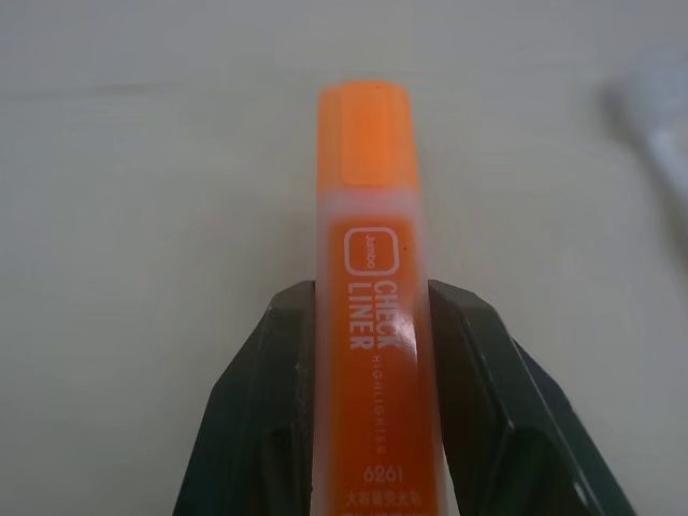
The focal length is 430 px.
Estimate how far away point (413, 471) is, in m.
0.073
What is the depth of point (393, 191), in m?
0.093
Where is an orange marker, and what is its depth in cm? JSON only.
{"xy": [378, 441], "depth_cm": 7.4}
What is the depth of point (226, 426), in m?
0.059
